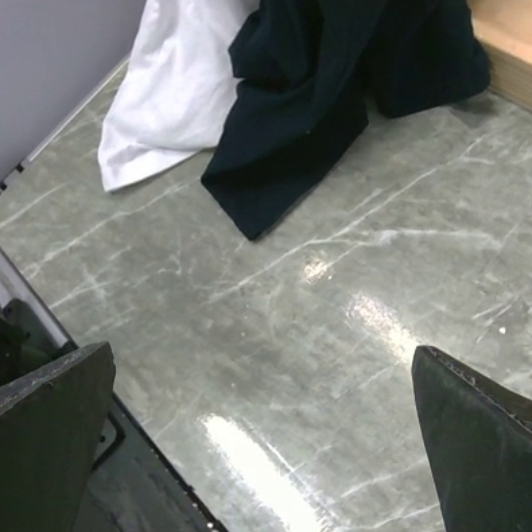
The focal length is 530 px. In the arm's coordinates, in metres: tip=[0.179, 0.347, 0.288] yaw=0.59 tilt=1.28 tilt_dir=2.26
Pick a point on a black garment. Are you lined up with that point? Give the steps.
Black garment: pixel (329, 37)
Going straight down, the gripper lands at: (391, 451)
Gap right in the picture ≈ -0.006 m
Gap up in the picture ≈ 0.283 m
Picture right, in the arm's axes = (cos(yaw), sin(yaw)) = (cos(0.59), sin(0.59)) = (0.831, 0.556)
Picture up, in the arm's axes = (-sin(yaw), cos(yaw)) = (-0.556, 0.831)
Move = gap right * picture right + gap up * picture up = -0.006 * (0.831, 0.556) + 0.283 * (-0.556, 0.831) = (-0.162, 0.232) m
New position = tip + move = (0.179, 0.347) + (-0.162, 0.232) = (0.017, 0.579) m
Distance to move = sqrt((-0.162)^2 + 0.232^2) = 0.283 m
Lined up (within 0.02 m)? 0.283 >= 0.02, so no
